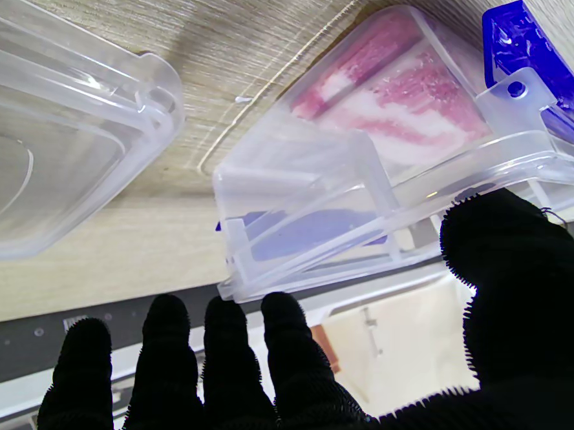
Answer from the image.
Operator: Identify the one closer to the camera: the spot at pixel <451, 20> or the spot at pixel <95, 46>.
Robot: That would be the spot at pixel <95, 46>.
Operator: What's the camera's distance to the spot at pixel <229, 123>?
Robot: It's roughly 15.0 cm from the lens.
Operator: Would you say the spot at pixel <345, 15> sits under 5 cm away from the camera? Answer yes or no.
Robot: No.
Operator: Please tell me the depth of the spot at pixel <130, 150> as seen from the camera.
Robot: The camera is 14.4 cm from the spot at pixel <130, 150>.
